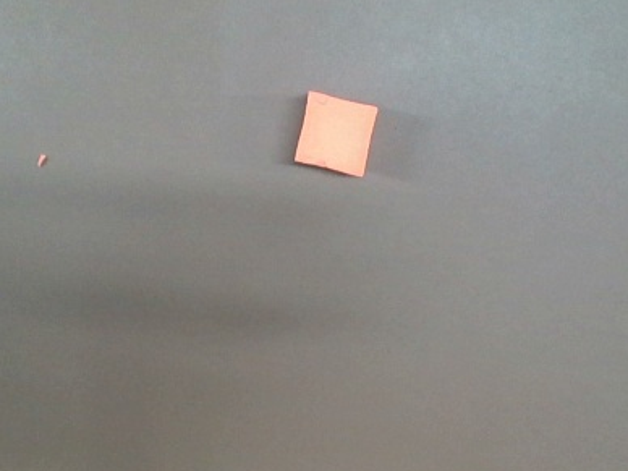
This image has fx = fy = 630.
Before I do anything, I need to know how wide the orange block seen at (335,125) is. My estimate is 6.2 centimetres.
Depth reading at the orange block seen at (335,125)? That's 57.0 centimetres.
